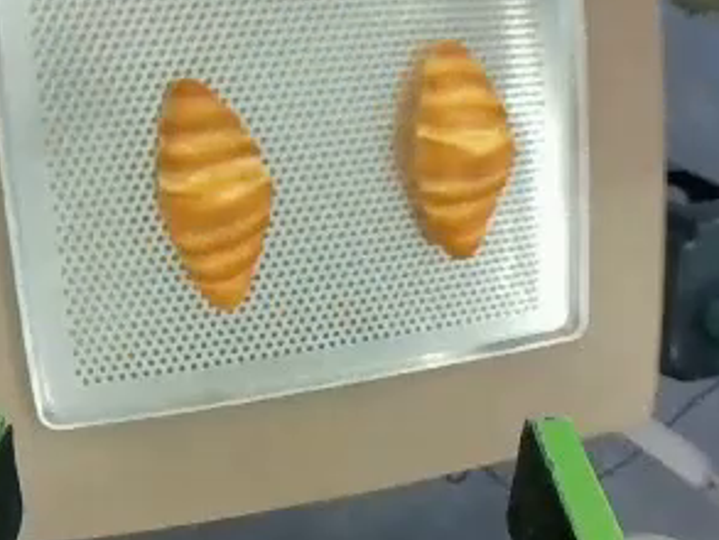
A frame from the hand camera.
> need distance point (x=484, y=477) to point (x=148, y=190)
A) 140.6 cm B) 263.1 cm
A) 140.6 cm
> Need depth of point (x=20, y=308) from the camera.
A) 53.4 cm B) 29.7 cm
A) 53.4 cm
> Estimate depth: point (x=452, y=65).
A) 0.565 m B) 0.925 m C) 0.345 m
A) 0.565 m
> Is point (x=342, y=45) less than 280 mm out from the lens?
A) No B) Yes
A) No
